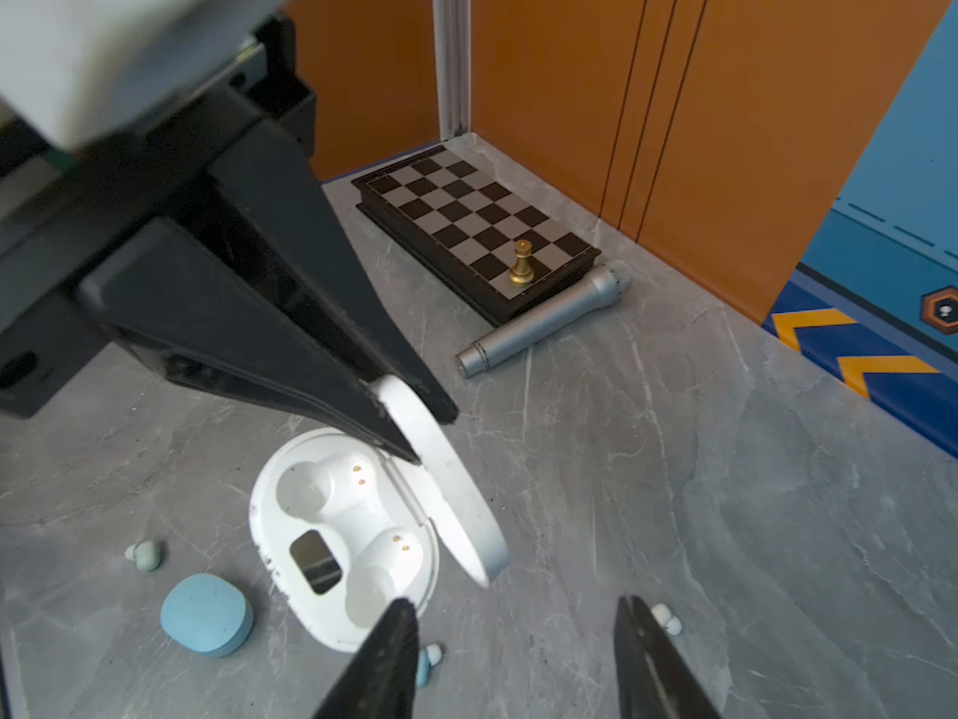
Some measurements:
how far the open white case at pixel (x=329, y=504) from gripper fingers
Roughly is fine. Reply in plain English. Around 7 centimetres, I'd say.
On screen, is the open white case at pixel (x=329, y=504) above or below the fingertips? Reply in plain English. The open white case at pixel (x=329, y=504) appears above the fingertips in the picture.
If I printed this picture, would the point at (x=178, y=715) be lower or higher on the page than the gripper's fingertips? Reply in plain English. The point at (x=178, y=715) is lower in the picture.
